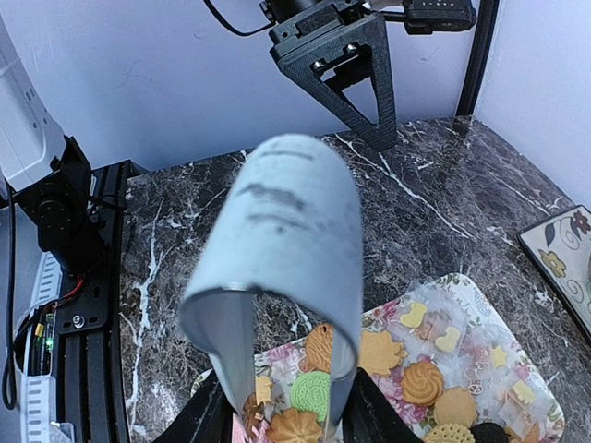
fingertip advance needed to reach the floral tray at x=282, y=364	114 millimetres
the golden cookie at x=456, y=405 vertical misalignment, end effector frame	down: 135 millimetres
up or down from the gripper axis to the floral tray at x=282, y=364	down
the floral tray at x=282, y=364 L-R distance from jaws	left: 5 millimetres
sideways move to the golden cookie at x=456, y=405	right: 138 millimetres
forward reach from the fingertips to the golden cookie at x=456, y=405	57 millimetres
